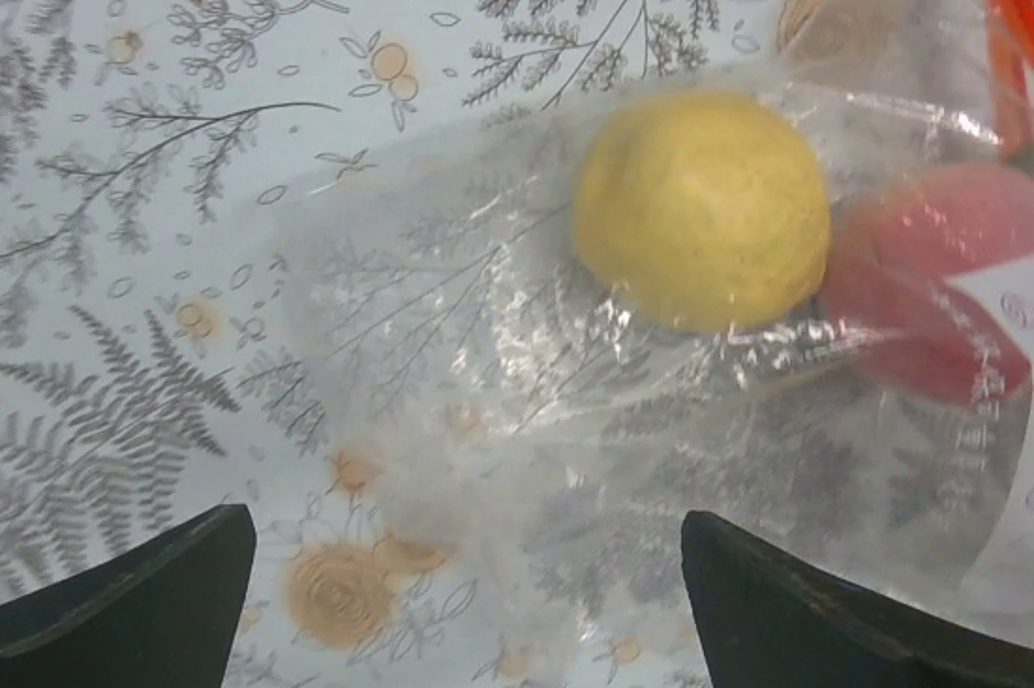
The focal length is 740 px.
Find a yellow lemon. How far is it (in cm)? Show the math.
Position in the image: (699, 205)
Edges: (573, 210), (828, 210)
Apparent span = 828 − 573 = 255 px
Physical span ≈ 7.5 cm
Distance = focal length × physical span / apparent span = 740 × 7.5 / 255 = 21.8 cm
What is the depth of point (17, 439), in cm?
28.3
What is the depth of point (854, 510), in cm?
29.7
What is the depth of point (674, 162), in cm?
20.4
